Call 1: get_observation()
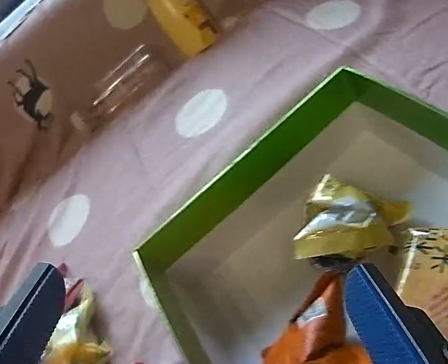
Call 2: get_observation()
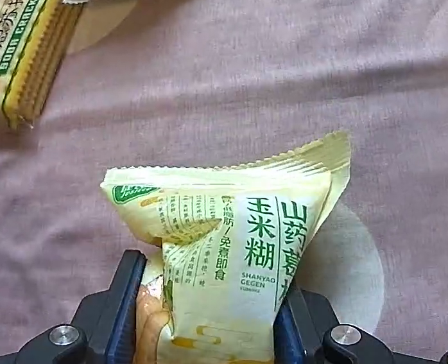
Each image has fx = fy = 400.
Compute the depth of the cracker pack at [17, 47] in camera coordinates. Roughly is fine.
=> around 18 cm
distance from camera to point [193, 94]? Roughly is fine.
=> around 16 cm
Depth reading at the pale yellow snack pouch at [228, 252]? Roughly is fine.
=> around 10 cm
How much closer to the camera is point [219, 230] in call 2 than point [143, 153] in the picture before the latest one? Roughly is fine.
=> 36 cm
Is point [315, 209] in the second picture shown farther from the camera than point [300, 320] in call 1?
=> no
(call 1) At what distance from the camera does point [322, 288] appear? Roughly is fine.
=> around 21 cm
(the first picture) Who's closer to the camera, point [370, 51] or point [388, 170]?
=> point [388, 170]
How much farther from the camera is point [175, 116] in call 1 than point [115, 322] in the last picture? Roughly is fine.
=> 38 cm
